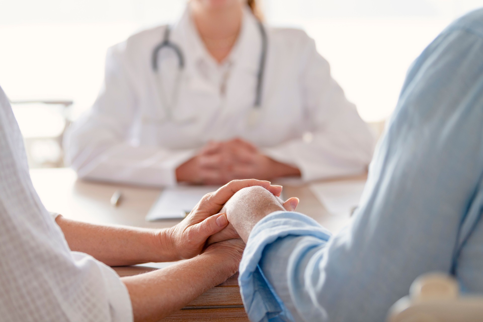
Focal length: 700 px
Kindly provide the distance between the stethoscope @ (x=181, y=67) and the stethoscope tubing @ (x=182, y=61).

Roughly 0.01 m.

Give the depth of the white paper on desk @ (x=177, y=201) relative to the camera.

Roughly 1.03 m.

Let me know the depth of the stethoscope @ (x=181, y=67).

Roughly 1.27 m.

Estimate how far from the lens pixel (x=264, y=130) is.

Roughly 1.29 m.

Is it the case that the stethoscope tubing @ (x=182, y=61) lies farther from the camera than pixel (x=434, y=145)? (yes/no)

Yes.

